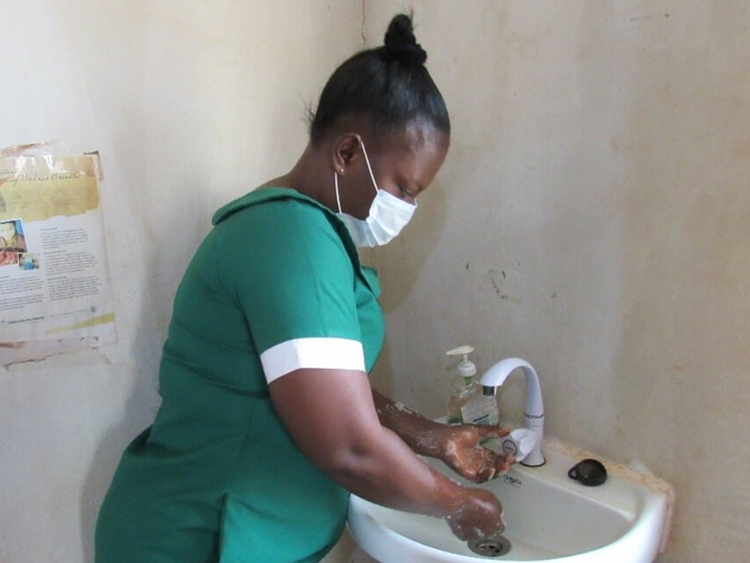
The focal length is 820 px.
(1) 4.6 cm of clearance, enough for the soap dispenser? (Y/N)
Solution: N.
(2) Which is at less depth: the soap dispenser or the white face mask at pixel 378,214?
Solution: The white face mask.
(3) Depth reading at the paper poster on wall at pixel 40,259?
Solution: 117.0 cm.
(4) What's the spatial distance between the white face mask at pixel 378,214 and the soap dispenser at pixel 468,394?
Solution: 40.2 cm.
